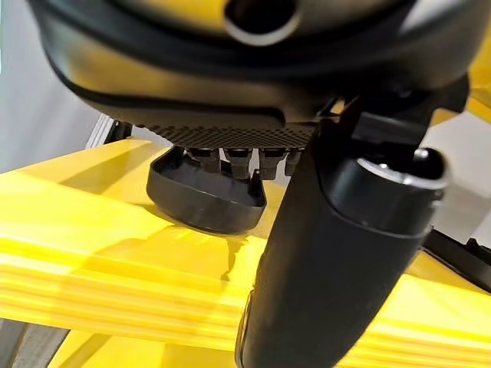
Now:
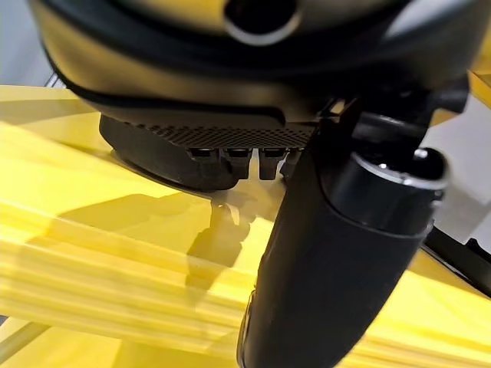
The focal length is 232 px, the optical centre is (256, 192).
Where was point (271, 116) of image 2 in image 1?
on the gripper
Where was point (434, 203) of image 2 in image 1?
on the gripper
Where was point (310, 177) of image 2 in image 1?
on the gripper
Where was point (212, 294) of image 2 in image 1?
hidden
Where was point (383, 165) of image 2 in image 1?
on the gripper
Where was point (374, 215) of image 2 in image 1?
on the gripper
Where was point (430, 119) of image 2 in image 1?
on the gripper
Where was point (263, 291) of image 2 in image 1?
on the gripper
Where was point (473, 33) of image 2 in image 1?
on the gripper
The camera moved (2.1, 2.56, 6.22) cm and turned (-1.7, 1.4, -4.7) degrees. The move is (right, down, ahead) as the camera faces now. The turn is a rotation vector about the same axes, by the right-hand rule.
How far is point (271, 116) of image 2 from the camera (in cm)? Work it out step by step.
Same point in image 1: it moves with the camera, so can't triangulate
Estimated depth ≈ 6.7 cm
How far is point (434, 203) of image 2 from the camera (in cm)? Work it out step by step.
Same point in image 1: it moves with the camera, so can't triangulate
Estimated depth ≈ 6.3 cm
